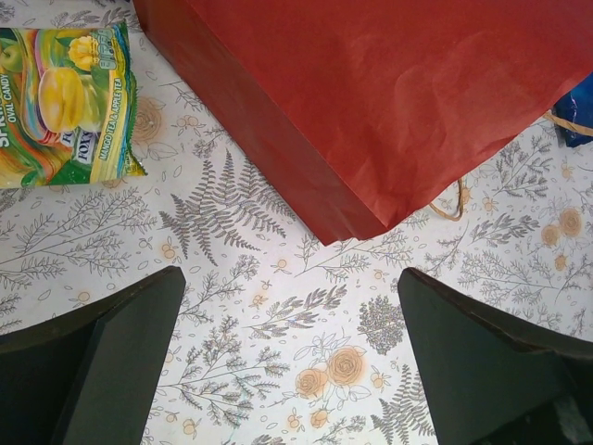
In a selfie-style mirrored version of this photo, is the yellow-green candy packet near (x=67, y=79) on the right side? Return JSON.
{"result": "yes"}
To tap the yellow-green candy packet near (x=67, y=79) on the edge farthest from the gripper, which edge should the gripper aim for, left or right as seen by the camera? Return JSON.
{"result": "left"}
